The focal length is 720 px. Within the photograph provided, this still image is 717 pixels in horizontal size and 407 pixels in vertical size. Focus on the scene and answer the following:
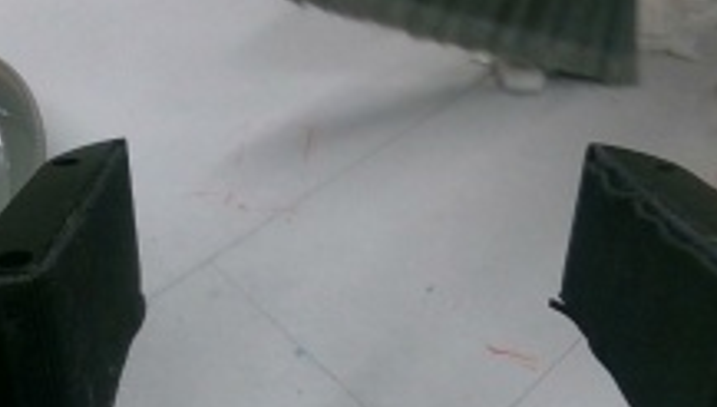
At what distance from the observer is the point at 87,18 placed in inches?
11.78

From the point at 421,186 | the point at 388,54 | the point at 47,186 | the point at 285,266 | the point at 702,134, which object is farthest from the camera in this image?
the point at 388,54

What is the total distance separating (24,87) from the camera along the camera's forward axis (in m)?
0.24

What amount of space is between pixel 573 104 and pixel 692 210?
0.19 m

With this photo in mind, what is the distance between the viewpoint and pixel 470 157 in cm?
24.9

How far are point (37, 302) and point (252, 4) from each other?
0.26 metres

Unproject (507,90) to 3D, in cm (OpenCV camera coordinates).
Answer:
(5.5, -4.1, 27.4)

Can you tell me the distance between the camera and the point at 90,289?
8.6 centimetres

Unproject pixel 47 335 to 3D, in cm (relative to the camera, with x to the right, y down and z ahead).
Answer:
(-3.4, 1.4, 7.5)

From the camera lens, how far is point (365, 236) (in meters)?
0.22

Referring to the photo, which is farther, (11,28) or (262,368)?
(11,28)

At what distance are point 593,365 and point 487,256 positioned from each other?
0.04 m

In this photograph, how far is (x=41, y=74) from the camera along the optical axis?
0.27 meters

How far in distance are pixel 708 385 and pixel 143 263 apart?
165 mm

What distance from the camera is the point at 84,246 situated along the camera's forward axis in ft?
0.28

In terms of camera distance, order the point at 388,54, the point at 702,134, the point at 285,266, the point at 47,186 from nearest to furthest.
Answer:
the point at 47,186, the point at 285,266, the point at 702,134, the point at 388,54

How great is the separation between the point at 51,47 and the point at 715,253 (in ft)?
0.88

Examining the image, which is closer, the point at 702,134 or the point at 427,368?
the point at 427,368

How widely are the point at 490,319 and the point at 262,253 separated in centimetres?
6.9

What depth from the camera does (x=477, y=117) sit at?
264 millimetres

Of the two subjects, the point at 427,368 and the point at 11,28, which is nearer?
the point at 427,368

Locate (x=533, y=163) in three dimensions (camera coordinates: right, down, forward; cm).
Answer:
(5.9, -1.3, 24.8)

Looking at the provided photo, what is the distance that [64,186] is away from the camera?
0.300 ft
